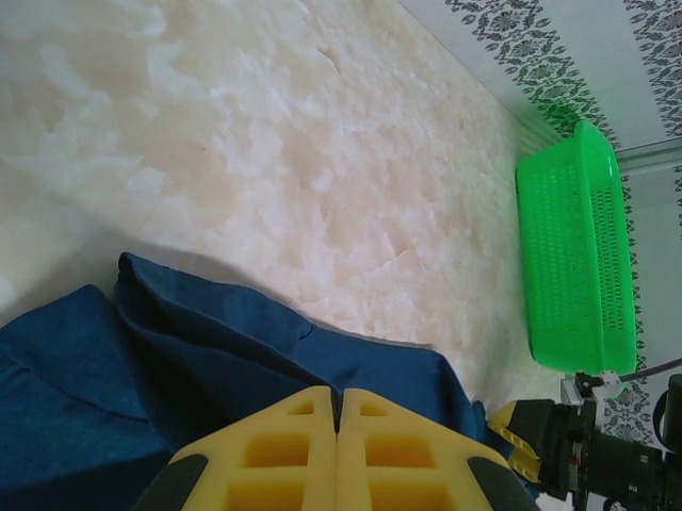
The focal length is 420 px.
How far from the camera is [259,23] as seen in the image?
11.22 inches

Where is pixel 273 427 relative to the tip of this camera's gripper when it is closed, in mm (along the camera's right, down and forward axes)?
(-11, -5, -21)

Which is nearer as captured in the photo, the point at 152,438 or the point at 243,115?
the point at 152,438

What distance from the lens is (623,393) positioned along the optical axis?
712mm

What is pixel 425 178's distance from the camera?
0.43 meters

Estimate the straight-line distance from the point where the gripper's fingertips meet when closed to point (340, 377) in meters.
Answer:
0.22

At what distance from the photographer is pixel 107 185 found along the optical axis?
0.671 ft

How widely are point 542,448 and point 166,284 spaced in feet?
1.25

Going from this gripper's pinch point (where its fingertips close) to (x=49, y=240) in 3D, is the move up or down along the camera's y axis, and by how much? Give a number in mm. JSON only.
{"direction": "up", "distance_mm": 43}

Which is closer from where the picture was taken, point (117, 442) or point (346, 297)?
point (117, 442)

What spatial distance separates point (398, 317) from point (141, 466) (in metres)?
0.23

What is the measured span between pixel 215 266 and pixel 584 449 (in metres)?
0.37

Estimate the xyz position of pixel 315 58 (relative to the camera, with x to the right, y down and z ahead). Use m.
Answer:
(-0.014, -0.156, 0.323)

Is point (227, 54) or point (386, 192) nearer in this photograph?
point (227, 54)

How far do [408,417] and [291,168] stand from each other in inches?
9.50

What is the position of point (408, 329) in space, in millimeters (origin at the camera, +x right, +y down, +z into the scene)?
(68, 64, 383)

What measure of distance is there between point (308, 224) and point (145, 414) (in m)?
0.16

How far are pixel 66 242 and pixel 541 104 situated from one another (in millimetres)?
635

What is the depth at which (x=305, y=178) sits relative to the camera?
0.999 feet

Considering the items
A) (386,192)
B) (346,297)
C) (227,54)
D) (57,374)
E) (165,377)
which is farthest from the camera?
(386,192)

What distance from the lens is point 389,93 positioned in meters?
0.39

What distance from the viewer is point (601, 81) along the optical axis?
547 mm

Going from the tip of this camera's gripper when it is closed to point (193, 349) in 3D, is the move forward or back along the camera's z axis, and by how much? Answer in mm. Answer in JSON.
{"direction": "forward", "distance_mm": 94}

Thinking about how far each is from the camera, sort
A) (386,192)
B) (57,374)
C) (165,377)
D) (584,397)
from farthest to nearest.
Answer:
(584,397)
(386,192)
(165,377)
(57,374)

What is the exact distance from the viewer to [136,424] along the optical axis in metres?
0.20

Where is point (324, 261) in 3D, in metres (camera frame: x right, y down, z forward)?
(-0.007, 0.002, 0.311)

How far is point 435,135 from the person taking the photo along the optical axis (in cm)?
45.1
